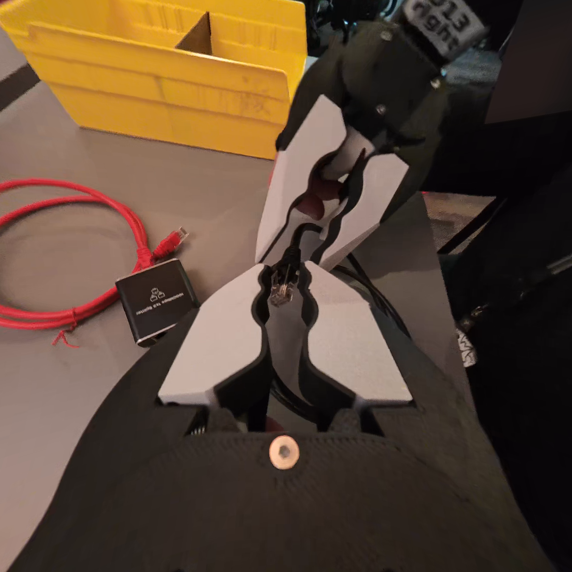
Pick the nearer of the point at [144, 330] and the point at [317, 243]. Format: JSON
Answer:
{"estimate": "point at [144, 330]"}
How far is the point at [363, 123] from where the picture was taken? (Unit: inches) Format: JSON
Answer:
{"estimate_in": 6}
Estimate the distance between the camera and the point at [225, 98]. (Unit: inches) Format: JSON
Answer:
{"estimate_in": 10}
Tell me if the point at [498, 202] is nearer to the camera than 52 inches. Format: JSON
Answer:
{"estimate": true}
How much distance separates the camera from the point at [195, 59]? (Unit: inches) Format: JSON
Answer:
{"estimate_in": 9}
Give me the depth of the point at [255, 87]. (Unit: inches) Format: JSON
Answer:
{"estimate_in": 10}
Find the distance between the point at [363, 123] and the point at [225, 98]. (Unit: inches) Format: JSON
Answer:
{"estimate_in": 7}
